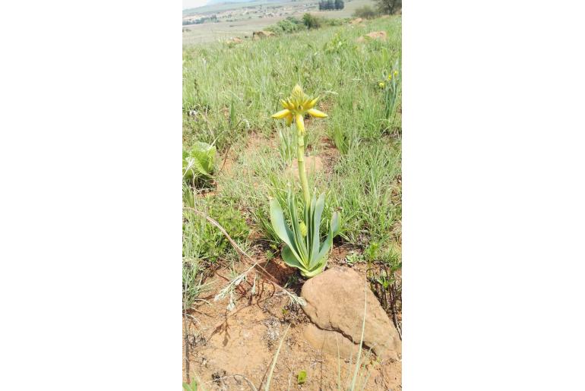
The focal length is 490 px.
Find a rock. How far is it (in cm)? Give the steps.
Position in the image: (349, 310)
Opposite edges: (310, 279), (400, 352)
Size in pixels = √((400 - 310)² + (352 - 279)²) = 116 px
True size ≈ 24.4 cm
Depth = focal length · true size / size in pixels = 490 · 24.4 / 116 = 103.1 cm
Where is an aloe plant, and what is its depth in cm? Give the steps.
Position in the image: (313, 207)
Opposite edges: (296, 86), (307, 277)
Size in pixels = √((307 - 296)² + (277 - 86)²) = 191 px
True size ≈ 41.9 cm
Depth = focal length · true size / size in pixels = 490 · 41.9 / 191 = 107.5 cm
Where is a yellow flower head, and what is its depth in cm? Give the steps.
Position in the image: (298, 106)
Opposite edges: (272, 115), (316, 102)
Size in pixels = √((316 - 272)² + (115 - 102)²) = 46 px
True size ≈ 9.5 cm
Depth = focal length · true size / size in pixels = 490 · 9.5 / 46 = 101.2 cm
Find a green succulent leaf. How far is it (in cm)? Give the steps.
Position in the image: (282, 225)
Opposite edges: (270, 200), (297, 257)
Size in pixels = √((297 - 270)² + (257 - 200)²) = 63 px
True size ≈ 14.0 cm
Depth = focal length · true size / size in pixels = 490 · 14.0 / 63 = 108.9 cm
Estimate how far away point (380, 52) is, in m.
1.18
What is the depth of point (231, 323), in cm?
106.7
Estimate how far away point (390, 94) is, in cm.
115.8
